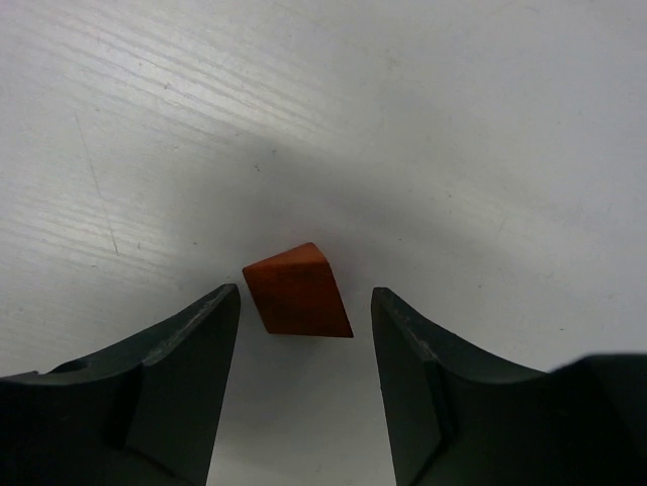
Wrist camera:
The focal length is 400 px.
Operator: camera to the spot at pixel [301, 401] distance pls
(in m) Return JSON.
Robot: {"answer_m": 0.167}
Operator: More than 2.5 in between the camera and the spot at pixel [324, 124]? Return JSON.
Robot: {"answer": true}
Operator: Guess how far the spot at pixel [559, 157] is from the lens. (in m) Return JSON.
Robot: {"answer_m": 0.164}
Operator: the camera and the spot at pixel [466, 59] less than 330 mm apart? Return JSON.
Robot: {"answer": true}
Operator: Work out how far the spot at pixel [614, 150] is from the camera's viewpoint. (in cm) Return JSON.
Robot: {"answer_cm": 16.8}
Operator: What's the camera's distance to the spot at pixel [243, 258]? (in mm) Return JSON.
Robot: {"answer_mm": 148}
